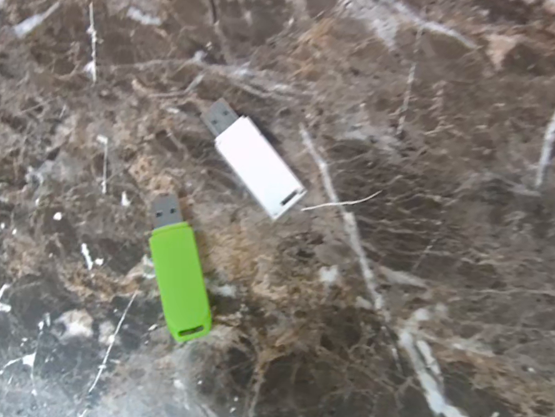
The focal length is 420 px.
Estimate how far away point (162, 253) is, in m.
0.17
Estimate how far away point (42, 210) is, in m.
0.18
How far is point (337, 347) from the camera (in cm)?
17.7
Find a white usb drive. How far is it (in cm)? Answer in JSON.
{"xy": [242, 144], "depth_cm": 17.8}
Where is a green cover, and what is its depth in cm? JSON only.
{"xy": [171, 241], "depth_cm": 17.3}
